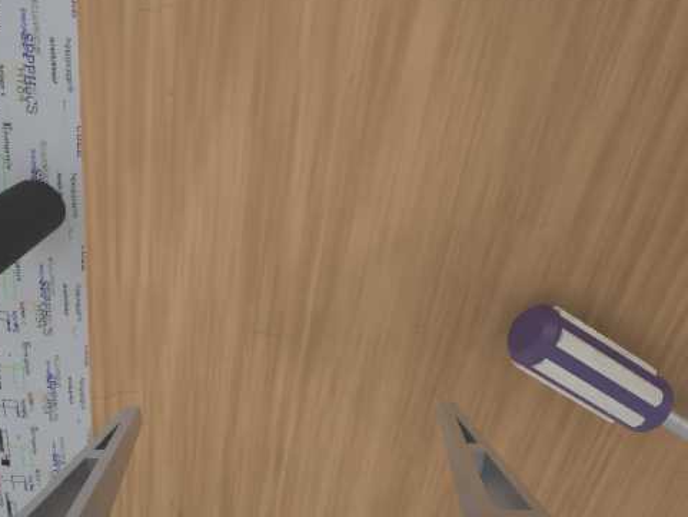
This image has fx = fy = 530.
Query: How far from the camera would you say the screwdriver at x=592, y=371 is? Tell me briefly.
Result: Somewhere near 18.4 centimetres.
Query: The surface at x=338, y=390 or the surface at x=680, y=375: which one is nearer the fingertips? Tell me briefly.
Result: Should be the surface at x=338, y=390.
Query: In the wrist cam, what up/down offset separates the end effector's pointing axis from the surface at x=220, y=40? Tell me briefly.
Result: Offset is 9.2 centimetres up.
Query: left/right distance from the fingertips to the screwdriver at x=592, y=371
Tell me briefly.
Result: Roughly 10.4 centimetres right.
